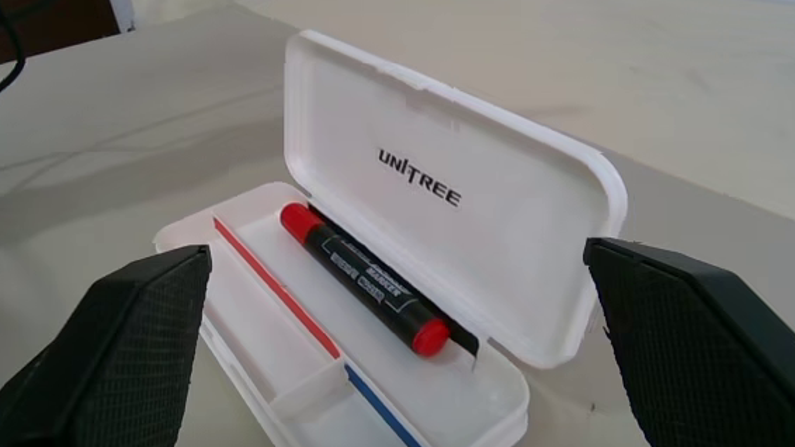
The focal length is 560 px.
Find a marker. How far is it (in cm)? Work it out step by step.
Position in the image: (371, 280)
Edge pixels: (350, 292), (379, 261)
Size in pixels = √((379 − 350)² + (292 − 261)²) = 42 px
Physical size ≈ 2.0 cm
Distance = focal length × physical size / size in pixels = 560 × 2.0 / 42 = 26.7 cm
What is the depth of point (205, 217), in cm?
31.1
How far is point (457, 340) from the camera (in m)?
0.23
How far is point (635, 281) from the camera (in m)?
0.09
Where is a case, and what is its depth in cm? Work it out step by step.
Position in the image: (478, 200)
Edge pixels: (269, 437), (496, 107)
Size in pixels = √((496 − 269)² + (437 − 107)²) = 401 px
Physical size ≈ 15.1 cm
Distance = focal length × physical size / size in pixels = 560 × 15.1 / 401 = 21.1 cm
